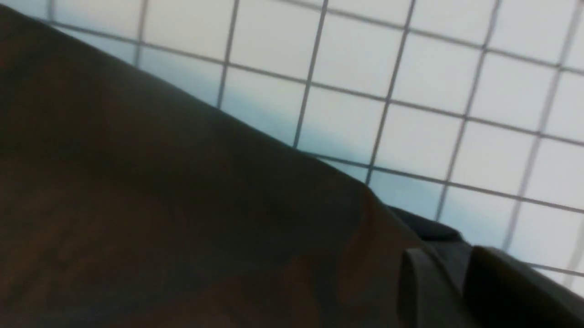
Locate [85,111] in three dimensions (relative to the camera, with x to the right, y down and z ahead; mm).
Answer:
(-113, -32, 219)

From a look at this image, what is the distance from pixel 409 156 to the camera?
23.8cm

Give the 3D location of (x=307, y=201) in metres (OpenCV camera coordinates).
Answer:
(0.004, 0.017, 0.230)

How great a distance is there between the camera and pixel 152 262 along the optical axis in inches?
8.77

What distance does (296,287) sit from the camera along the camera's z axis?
0.227 meters

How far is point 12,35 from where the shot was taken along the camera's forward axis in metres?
0.215

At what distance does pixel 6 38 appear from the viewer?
0.703ft

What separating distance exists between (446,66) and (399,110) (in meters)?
0.035

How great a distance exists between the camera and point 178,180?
8.85 inches

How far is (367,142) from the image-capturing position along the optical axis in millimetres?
236

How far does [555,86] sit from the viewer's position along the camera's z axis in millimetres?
236

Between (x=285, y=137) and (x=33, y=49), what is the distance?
0.456 feet

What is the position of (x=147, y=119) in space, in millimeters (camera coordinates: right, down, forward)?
(-81, -28, 220)

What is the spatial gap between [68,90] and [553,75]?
0.870 ft

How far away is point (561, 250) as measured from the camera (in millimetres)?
249

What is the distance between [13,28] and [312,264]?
0.201 m

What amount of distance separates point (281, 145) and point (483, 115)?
0.381 feet

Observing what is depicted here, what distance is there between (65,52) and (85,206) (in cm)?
8.2
